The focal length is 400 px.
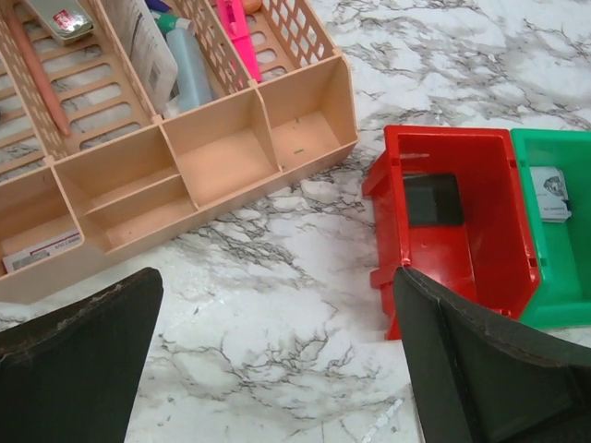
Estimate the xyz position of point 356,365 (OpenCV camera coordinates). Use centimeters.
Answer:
(5.6, 13.1, 36.1)

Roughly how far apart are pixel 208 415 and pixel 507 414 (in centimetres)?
31.1

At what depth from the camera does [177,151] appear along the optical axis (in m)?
0.349

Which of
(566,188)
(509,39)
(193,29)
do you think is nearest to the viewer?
(193,29)

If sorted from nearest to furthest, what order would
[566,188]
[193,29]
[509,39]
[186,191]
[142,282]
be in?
[142,282], [186,191], [193,29], [566,188], [509,39]

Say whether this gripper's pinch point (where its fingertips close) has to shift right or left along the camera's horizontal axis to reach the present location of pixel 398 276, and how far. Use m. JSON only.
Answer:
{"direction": "right", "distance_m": 0.044}

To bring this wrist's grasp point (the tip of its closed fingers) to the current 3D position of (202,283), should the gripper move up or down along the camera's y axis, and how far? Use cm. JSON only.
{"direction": "down", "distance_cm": 3.5}

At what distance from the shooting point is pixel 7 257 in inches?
13.10

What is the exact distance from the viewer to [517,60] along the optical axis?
484mm

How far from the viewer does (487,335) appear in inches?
3.27

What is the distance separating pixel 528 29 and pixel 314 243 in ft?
1.310

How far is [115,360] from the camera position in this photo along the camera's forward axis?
109 millimetres

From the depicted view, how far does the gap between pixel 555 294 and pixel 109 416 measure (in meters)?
0.438

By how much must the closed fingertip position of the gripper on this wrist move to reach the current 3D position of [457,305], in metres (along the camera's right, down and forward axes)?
(0.047, 0.001, -0.048)

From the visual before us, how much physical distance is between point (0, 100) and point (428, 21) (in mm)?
464

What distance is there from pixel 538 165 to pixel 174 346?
16.16 inches

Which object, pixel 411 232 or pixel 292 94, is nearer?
pixel 292 94

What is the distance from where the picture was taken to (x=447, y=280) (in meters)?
0.393

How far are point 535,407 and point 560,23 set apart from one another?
613 millimetres

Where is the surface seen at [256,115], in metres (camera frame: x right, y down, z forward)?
(-0.034, -0.091, 0.345)

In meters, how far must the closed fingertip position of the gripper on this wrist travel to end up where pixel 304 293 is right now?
0.227

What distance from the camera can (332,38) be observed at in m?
0.451

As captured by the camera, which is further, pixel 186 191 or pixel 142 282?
pixel 186 191

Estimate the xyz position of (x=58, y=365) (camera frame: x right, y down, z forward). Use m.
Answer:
(-0.050, 0.030, 0.083)

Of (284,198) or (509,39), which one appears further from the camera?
(509,39)

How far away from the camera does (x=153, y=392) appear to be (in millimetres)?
331

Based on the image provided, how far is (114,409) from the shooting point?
10.8 cm
